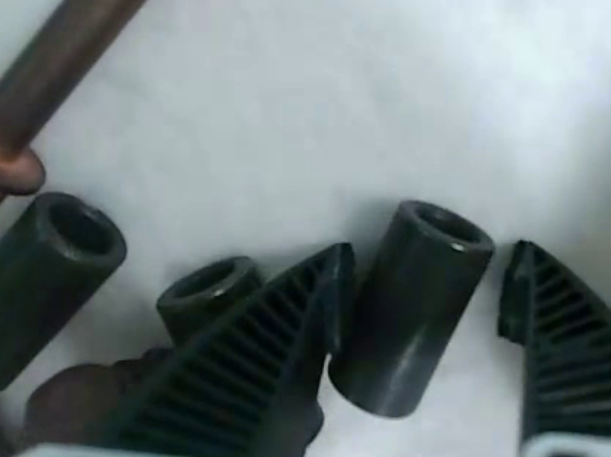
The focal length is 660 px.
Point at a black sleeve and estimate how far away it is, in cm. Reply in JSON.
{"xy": [410, 303], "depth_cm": 11.2}
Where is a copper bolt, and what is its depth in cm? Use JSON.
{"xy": [81, 19], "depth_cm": 10.1}
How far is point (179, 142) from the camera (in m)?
0.113
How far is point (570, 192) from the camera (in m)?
0.115
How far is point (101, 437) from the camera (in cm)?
8.3
